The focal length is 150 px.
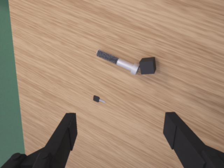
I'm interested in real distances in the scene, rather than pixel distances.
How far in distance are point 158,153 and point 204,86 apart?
0.941 feet

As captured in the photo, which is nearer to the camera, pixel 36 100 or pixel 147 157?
pixel 147 157

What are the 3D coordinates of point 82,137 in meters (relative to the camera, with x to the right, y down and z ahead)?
(-0.127, 0.233, 0.655)

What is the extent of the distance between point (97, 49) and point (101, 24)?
0.226 ft

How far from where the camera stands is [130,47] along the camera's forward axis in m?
0.392

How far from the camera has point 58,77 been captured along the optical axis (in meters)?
0.544

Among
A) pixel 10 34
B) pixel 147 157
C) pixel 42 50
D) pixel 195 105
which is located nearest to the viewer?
pixel 195 105

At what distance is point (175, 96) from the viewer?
40.5 cm

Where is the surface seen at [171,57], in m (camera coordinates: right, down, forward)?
(0.141, -0.064, 0.364)

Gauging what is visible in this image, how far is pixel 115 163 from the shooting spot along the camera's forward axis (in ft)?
2.120

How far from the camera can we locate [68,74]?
519 mm

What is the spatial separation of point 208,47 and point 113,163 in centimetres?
56.6

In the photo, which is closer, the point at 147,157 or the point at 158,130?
the point at 158,130

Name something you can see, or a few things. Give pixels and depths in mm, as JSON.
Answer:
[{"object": "bolt", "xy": [119, 61], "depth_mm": 396}, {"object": "block", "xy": [147, 66], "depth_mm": 362}, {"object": "key", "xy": [97, 99], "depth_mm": 514}]

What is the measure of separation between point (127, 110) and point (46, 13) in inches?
14.98

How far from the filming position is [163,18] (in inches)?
13.16

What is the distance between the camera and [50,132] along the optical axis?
0.740 m

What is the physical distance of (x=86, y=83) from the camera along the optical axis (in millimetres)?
505
